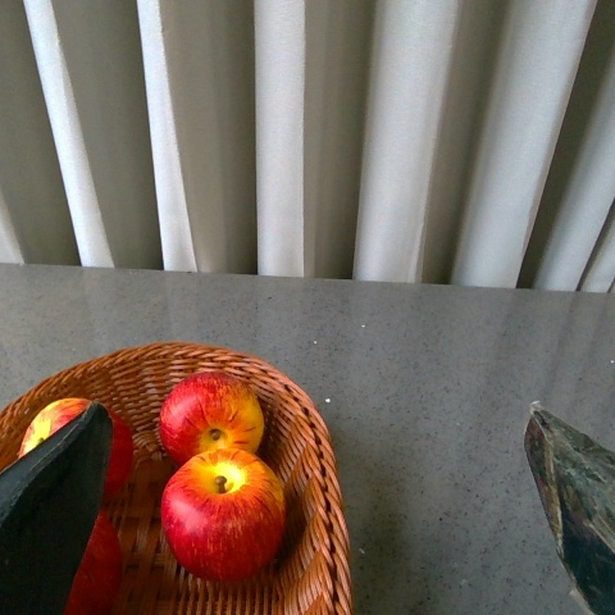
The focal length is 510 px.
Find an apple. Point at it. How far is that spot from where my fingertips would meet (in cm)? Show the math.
Where the fingertips would meet: at (311, 422), depth ~ 10.2 cm
Apple: at (223, 499), depth ~ 27.4 cm
Forward = object depth - fingertip depth = 27.4 - 10.2 = 17.2 cm
Right of the fingertips ~ -3.2 cm
Down from the fingertips ~ 7.7 cm
Straight-line distance = sqrt(forward**2 + right**2 + down**2) = sqrt(17.2**2 + (-3.2)**2 + 7.7**2) = 19.1 cm
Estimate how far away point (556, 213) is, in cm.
63.1
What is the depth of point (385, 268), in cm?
67.2
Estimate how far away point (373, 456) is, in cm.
42.1
